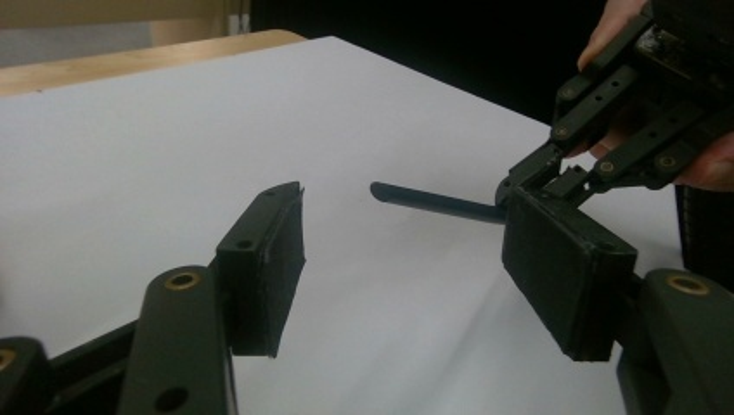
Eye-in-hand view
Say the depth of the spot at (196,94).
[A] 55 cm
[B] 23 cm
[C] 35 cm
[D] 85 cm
[C]
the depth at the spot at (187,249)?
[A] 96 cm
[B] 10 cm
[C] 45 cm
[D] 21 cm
[D]
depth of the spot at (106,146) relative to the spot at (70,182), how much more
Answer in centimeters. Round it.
4 cm
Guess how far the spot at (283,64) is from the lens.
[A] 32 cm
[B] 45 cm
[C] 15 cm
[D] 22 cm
[B]
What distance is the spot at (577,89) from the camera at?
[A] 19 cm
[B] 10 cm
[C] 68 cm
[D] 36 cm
[A]
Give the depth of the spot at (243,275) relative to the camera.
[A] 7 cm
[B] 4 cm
[A]
